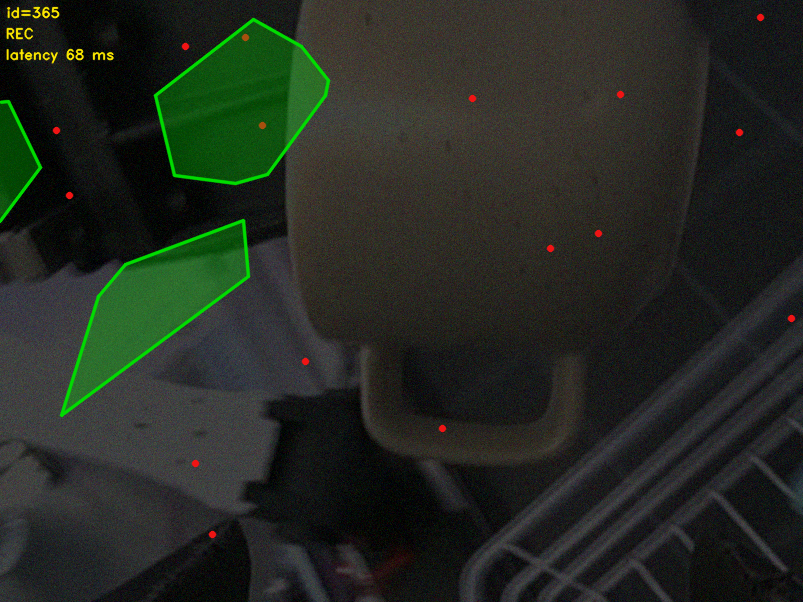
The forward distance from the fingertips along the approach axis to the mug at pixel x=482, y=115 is 0.024 metres.
